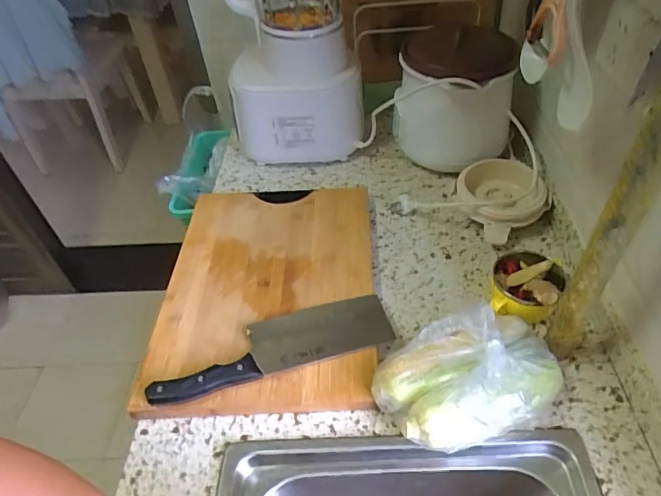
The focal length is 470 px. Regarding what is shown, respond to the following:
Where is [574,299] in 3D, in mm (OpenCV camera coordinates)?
(261, 55, 488)

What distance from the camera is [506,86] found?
2.428ft

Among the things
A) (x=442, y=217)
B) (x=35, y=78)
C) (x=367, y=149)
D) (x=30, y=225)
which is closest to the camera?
(x=442, y=217)

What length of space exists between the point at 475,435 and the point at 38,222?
1.525m

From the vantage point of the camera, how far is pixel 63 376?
5.150 feet

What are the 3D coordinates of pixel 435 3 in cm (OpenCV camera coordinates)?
(21.0, -48.8, 93.3)

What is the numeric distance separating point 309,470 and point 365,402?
0.312 ft

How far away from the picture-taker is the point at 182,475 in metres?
0.532

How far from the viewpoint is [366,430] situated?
0.544 meters

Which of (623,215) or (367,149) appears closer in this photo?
(623,215)

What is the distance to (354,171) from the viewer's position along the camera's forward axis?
2.927 ft

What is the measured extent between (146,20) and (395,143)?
1.720 meters

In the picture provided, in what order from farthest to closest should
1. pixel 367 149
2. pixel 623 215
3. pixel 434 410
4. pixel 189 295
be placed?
1. pixel 367 149
2. pixel 189 295
3. pixel 434 410
4. pixel 623 215

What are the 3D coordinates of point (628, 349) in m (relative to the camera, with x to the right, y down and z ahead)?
(0.362, 0.123, 0.548)

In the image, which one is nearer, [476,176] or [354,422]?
[354,422]

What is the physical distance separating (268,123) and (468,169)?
1.163 ft

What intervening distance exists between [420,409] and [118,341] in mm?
1408

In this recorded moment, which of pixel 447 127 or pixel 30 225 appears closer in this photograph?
pixel 447 127

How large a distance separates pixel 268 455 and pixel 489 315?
29.7 cm

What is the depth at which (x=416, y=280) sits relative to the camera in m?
0.694

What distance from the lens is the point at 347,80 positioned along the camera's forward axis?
83.8 centimetres

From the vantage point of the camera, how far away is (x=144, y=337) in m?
1.646

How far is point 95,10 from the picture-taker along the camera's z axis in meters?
2.011
